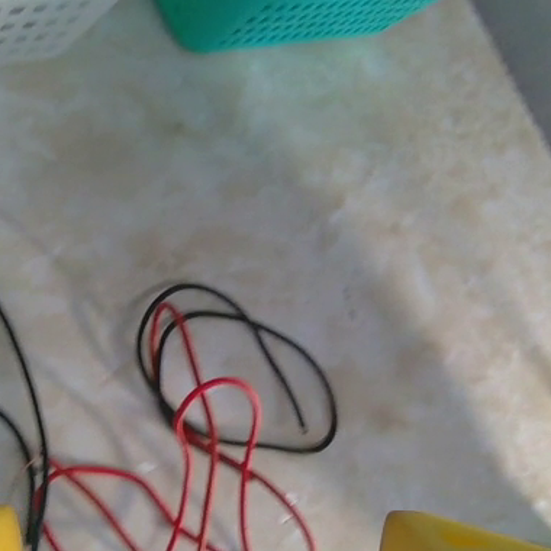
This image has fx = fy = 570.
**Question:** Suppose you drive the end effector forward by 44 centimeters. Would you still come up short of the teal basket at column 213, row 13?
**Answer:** Nope.

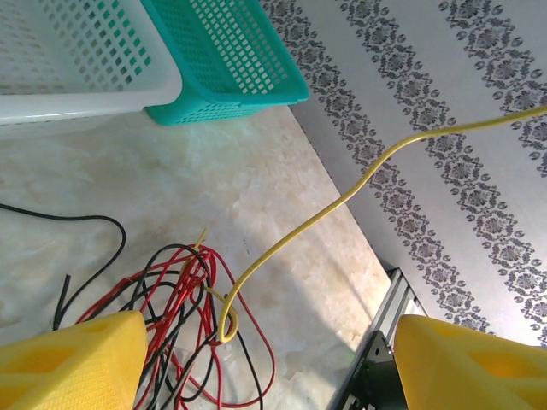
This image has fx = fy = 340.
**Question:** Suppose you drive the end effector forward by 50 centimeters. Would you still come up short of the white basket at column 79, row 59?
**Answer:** Nope.

